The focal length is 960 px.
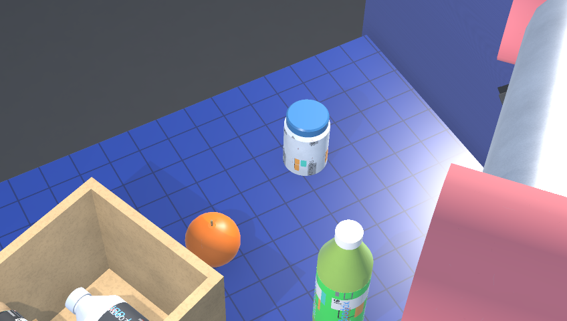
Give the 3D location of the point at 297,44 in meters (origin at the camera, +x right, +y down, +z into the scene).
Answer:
(0.039, -0.332, 2.754)

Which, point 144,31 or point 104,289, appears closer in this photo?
point 104,289

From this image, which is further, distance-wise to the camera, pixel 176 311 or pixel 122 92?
pixel 122 92

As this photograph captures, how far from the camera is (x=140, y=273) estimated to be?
1139 millimetres

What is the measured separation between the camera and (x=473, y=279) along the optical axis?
371mm

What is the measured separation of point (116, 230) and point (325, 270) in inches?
9.67

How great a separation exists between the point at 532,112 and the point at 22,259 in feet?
2.283

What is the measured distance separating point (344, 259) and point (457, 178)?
649 millimetres

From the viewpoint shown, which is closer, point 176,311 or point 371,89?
point 176,311

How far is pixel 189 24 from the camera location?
2.795m

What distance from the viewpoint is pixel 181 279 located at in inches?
41.79

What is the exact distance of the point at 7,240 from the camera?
1.231 metres

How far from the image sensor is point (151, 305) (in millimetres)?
1174

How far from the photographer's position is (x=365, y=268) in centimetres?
105.2

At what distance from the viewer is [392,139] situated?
53.08 inches

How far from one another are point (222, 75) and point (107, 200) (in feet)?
5.354

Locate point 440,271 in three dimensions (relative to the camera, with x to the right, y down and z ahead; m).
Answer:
(0.061, 0.043, 0.373)
